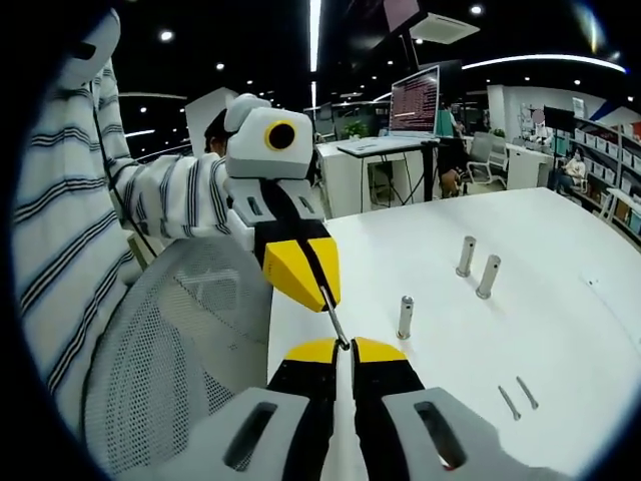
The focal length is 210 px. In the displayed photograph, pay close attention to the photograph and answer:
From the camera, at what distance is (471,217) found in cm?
45.3

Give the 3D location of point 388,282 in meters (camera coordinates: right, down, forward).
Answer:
(0.086, 0.058, 0.320)

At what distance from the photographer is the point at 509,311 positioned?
8.34 inches

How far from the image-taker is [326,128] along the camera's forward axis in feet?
15.19

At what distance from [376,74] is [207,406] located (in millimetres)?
6296

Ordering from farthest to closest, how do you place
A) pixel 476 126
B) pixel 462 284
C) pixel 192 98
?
pixel 476 126 → pixel 192 98 → pixel 462 284

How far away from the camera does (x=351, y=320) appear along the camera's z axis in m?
0.27

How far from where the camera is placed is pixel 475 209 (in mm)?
486

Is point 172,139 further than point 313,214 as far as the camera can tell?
Yes

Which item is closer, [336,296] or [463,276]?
[336,296]

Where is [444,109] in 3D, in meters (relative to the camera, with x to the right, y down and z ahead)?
(0.935, -1.138, 1.334)

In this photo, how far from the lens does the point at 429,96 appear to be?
46.8cm

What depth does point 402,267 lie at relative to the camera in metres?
0.34

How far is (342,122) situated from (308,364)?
18.621 ft

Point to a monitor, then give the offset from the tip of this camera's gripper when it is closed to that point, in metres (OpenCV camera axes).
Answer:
(415, 100), offset (0.269, -0.542, 0.422)

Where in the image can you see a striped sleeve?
(171, 195)

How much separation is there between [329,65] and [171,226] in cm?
527.7

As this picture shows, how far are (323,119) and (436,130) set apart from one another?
5.02m

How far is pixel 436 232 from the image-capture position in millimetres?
420
